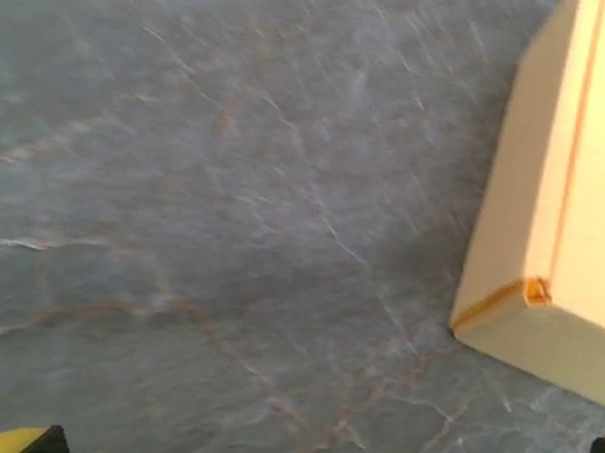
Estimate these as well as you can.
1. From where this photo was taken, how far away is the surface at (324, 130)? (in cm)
17.9
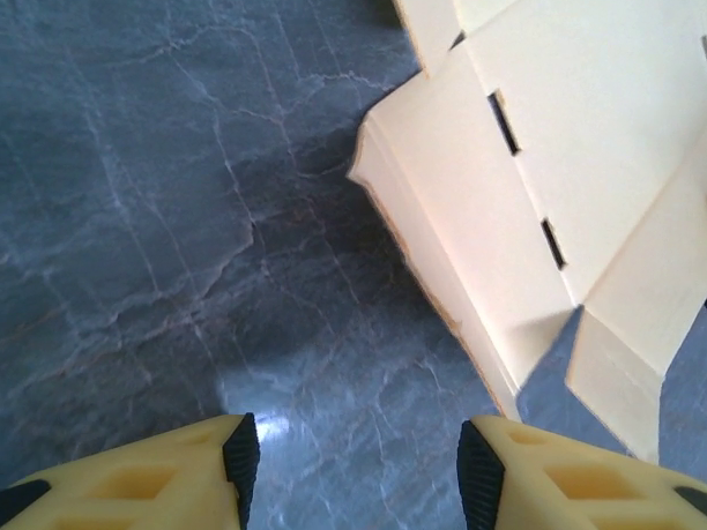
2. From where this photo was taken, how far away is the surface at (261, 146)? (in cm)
9.4
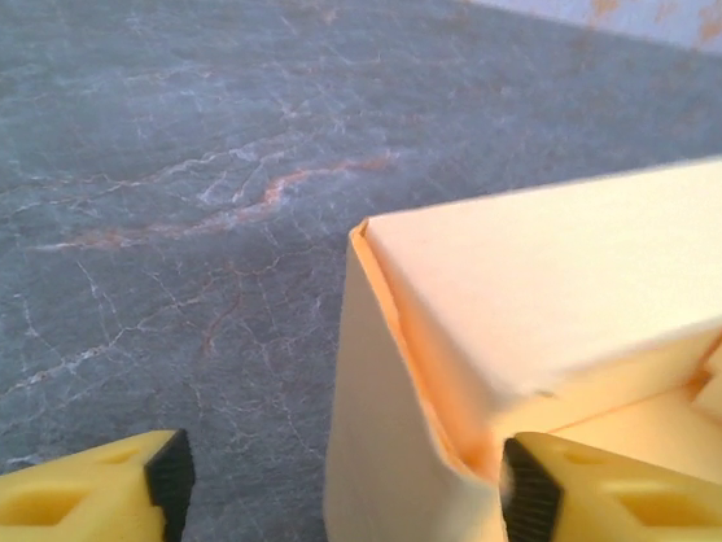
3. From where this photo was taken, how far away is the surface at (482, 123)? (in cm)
33.2
